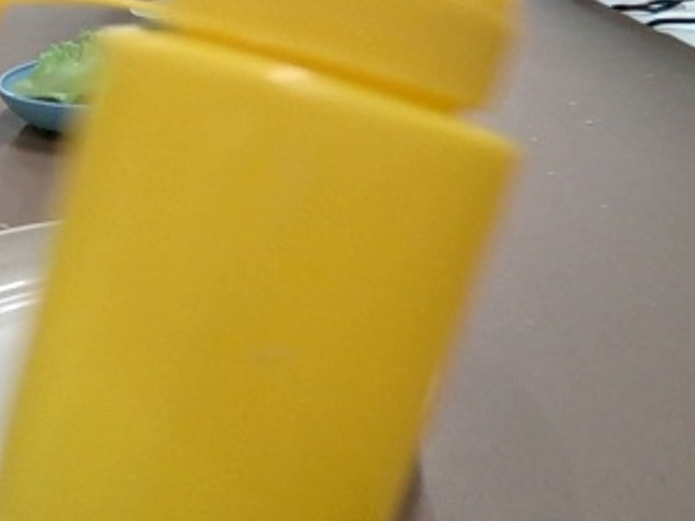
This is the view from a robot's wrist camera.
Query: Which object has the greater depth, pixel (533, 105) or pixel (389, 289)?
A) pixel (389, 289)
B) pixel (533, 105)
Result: B)
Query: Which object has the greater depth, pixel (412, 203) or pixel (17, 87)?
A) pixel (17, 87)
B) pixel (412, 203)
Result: A)
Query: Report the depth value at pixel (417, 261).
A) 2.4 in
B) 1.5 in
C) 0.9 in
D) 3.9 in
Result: D)
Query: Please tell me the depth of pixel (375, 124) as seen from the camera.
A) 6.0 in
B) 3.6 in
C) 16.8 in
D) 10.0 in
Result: B)
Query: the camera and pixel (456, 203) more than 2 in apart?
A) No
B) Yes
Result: B)
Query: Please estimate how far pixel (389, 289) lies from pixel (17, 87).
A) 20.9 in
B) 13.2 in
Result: A)
